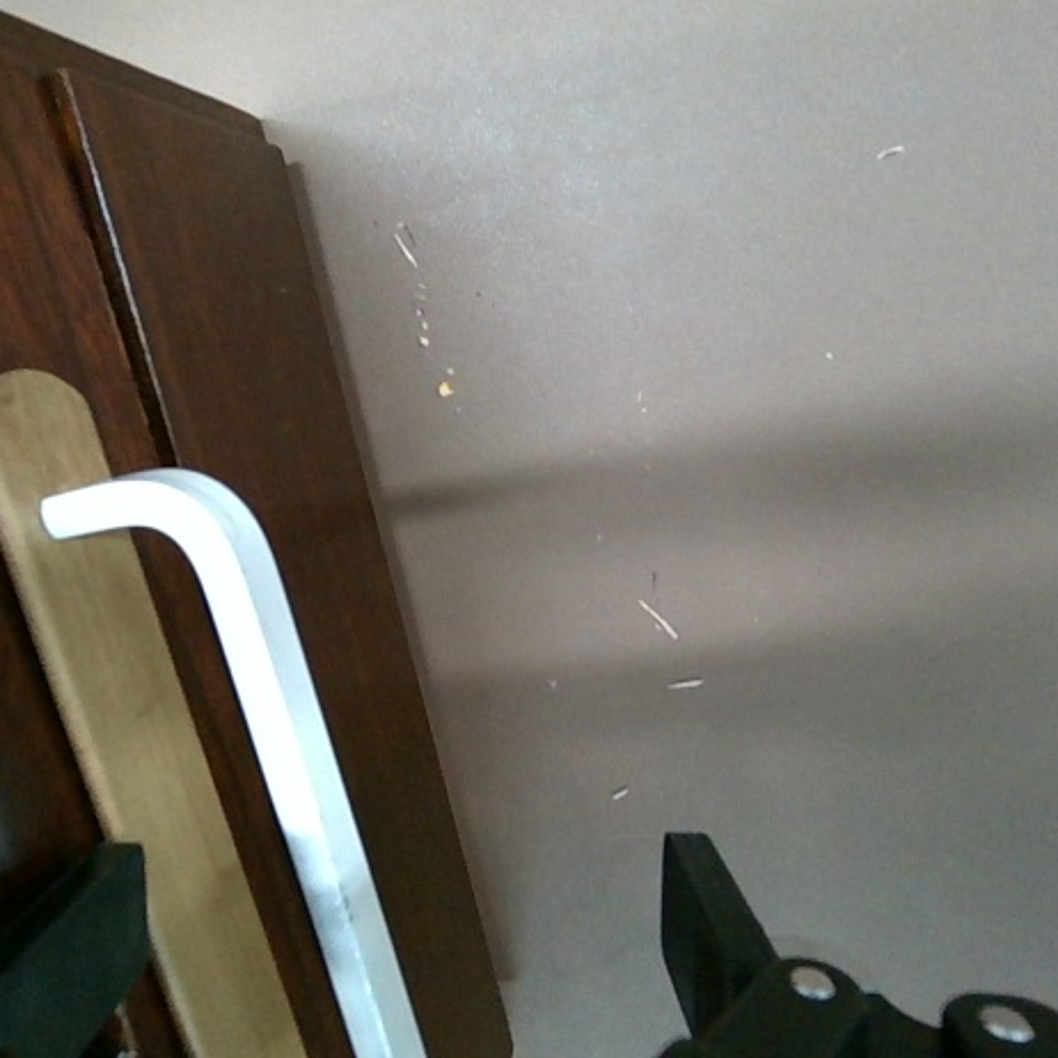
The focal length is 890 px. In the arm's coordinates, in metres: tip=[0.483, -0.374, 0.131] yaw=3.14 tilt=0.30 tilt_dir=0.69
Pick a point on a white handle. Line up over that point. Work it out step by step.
White handle: at (193, 509)
Going straight down, the gripper lands at: (402, 853)
Gap right in the picture ≈ -0.027 m
Gap up in the picture ≈ 0.069 m
Picture right, in the arm's axes = (cos(yaw), sin(yaw)) = (cos(3.14), sin(3.14)) = (-1.000, 0.002)
Picture up, in the arm's axes = (-sin(yaw), cos(yaw)) = (-0.002, -1.000)
Move = gap right × picture right + gap up × picture up = -0.027 × (-1.000, 0.002) + 0.069 × (-0.002, -1.000) = (0.027, -0.069) m
New position = tip + move = (0.483, -0.374) + (0.027, -0.069) = (0.510, -0.443) m
Distance to move = √(0.027² + (-0.069)²) = 0.074 m
Lined up already (within 0.02 m)? 0.074 ≥ 0.02, so no
